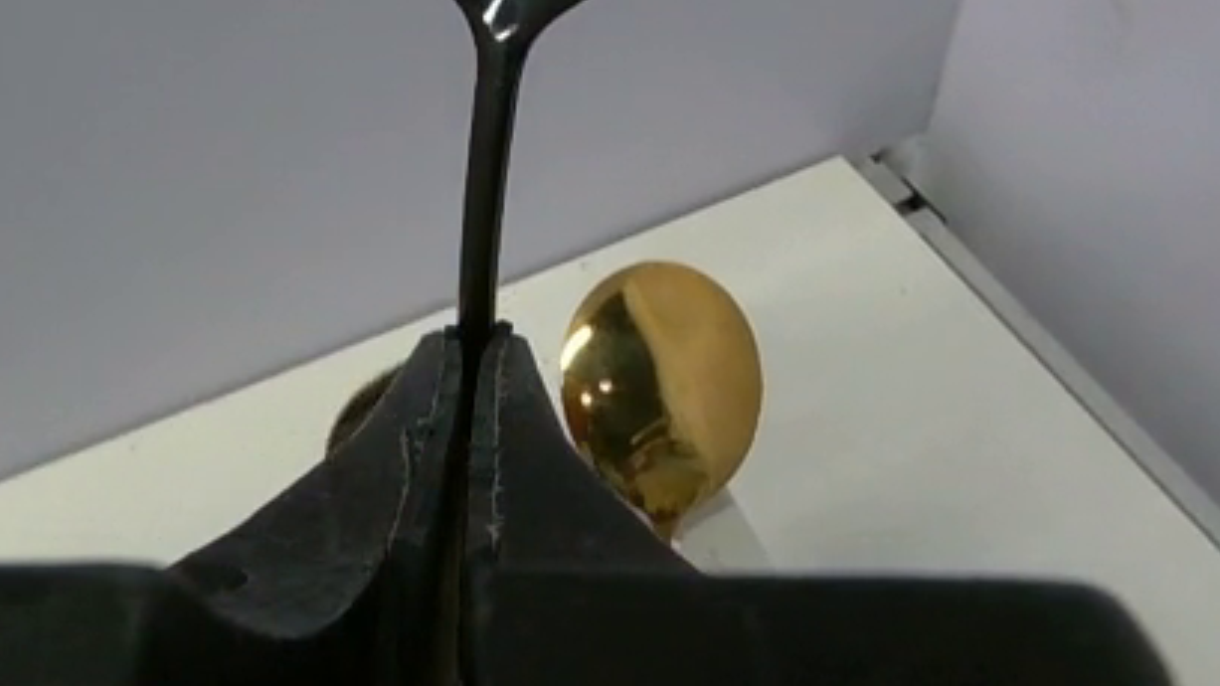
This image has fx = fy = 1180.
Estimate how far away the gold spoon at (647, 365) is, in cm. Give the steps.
True span ≈ 4.1 cm
Opposite edges: (584, 302), (742, 460)
Span in the image = sqrt((742 - 584)^2 + (460 - 302)^2) = 223 px
Distance from the camera = focal length * true span / span in the image = 1180 * 4.1 / 223 = 21.7 cm
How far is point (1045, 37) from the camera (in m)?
0.415
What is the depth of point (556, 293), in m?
0.433
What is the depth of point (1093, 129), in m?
0.410
